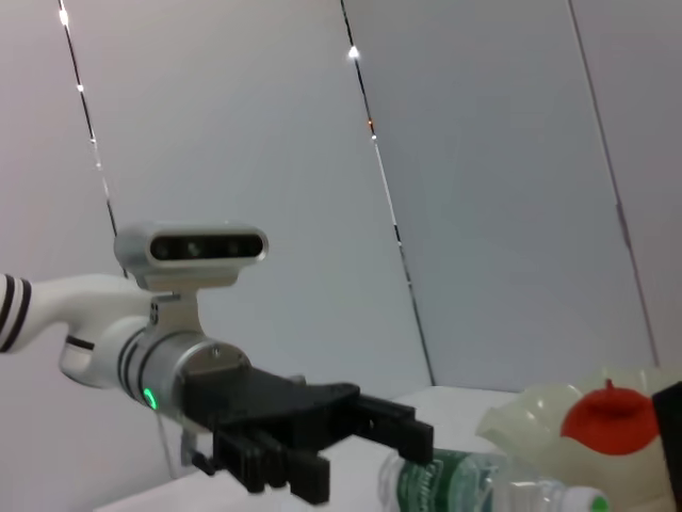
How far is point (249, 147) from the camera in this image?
0.936 metres

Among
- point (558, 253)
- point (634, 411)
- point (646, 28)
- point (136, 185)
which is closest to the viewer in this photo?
point (634, 411)

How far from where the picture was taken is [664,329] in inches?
25.36

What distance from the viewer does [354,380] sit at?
96.8 centimetres

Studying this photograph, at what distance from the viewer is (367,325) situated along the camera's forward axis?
0.985 m

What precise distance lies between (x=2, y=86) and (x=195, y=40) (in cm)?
25.8

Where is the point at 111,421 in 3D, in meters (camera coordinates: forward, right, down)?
(0.830, -0.302, 0.209)

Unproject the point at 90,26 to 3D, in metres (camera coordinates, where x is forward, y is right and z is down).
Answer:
(0.865, -0.343, -0.307)

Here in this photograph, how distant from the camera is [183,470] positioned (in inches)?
33.94

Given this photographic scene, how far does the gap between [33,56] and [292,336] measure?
0.503 metres

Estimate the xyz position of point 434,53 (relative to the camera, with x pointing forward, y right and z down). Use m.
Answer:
(0.853, 0.113, -0.268)

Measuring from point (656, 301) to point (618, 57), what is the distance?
241 millimetres

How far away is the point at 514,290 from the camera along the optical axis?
81.6cm

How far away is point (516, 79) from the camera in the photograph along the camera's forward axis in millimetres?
740

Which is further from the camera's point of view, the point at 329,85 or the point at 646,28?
the point at 329,85

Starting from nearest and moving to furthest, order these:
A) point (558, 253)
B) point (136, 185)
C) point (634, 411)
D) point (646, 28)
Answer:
point (634, 411), point (646, 28), point (558, 253), point (136, 185)

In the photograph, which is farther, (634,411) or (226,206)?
(226,206)

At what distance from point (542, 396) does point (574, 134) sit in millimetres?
276

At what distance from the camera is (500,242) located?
0.819 m

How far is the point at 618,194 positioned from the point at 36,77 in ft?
2.342

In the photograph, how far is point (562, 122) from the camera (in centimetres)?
69.7

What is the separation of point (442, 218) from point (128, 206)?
0.428 m

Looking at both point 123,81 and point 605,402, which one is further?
point 123,81
